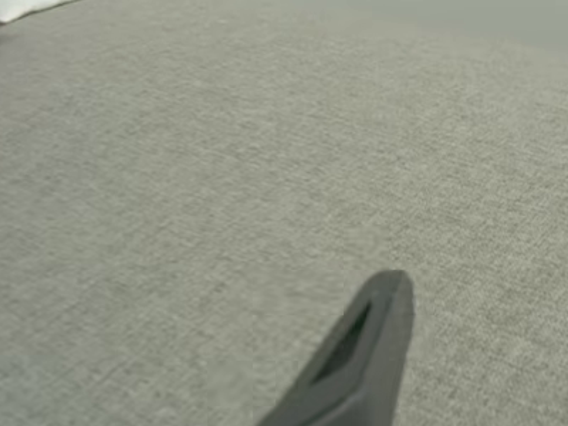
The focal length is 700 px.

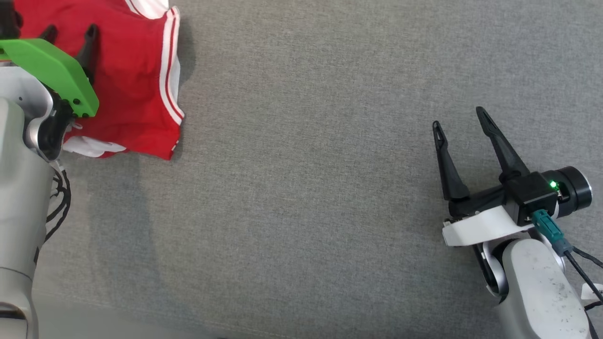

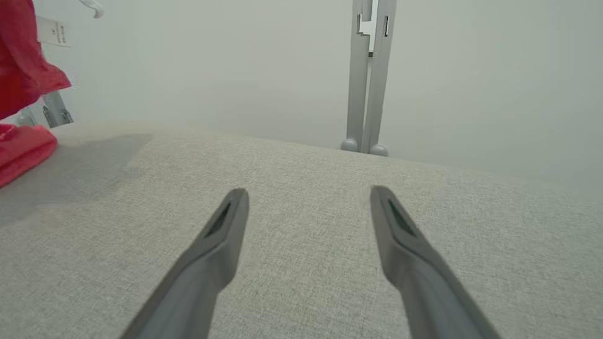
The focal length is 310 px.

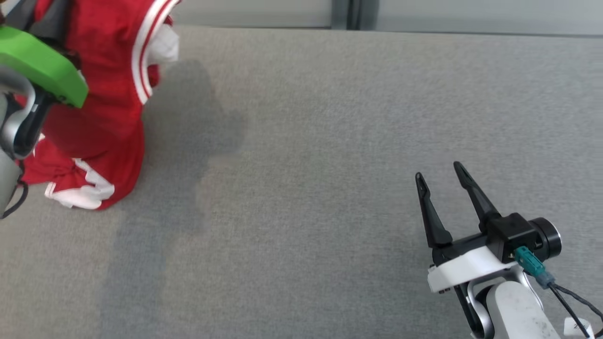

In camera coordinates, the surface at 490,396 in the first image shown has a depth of 13.7 centimeters.
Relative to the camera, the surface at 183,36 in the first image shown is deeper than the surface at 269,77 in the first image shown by 6.3 centimeters.
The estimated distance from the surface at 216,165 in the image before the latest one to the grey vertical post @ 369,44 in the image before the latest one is 42.3 centimeters.
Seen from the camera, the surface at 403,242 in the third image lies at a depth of 8.3 centimeters.
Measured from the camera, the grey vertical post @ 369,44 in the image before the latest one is 61.3 centimeters away.
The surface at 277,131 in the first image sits 25.5 centimeters from the camera.
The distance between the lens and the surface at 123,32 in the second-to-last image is 80.5 centimeters.
